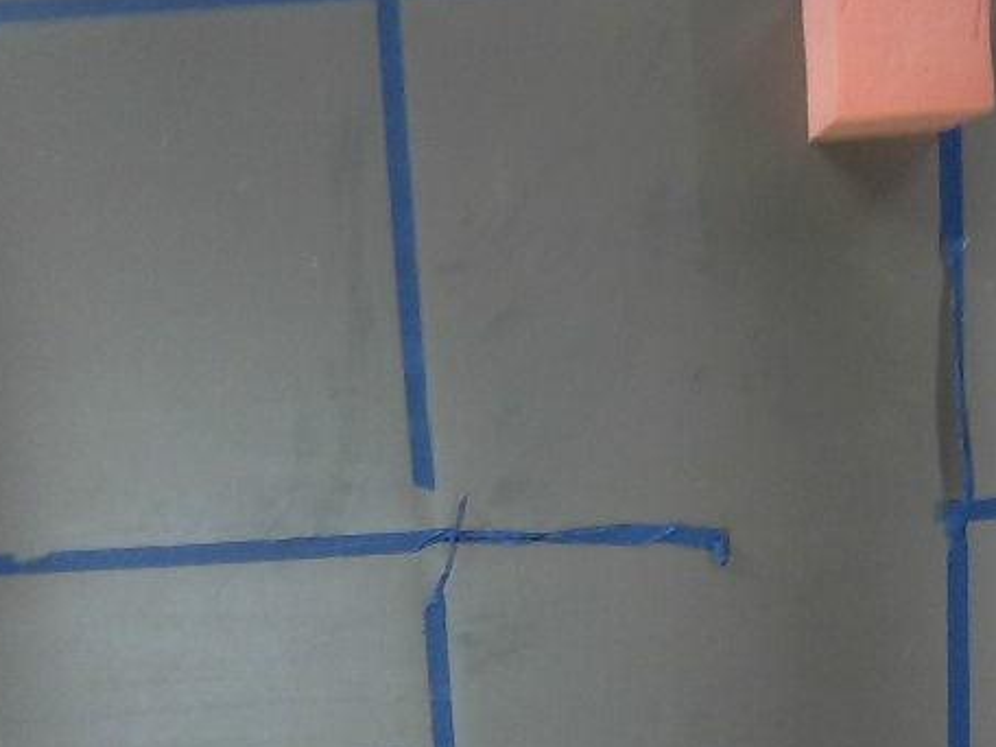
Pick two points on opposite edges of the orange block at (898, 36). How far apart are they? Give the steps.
Real size ~ 7.0 cm
Edge pixels: (806, 41), (987, 32)
Size in pixels = sqrt((987 - 806)**2 + (41 - 32)**2) = 181 px
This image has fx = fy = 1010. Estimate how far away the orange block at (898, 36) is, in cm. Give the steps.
Distance from the camera = focal length * real size / size in pixels = 1010 * 7.0 / 181 = 39.1 cm
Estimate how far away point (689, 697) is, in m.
0.467
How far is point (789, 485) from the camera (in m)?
0.454
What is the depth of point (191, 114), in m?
0.433
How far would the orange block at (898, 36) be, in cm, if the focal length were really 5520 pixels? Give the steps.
Distance from the camera = focal length * real size / size in pixels = 5520 * 7.0 / 181 = 213.5 cm
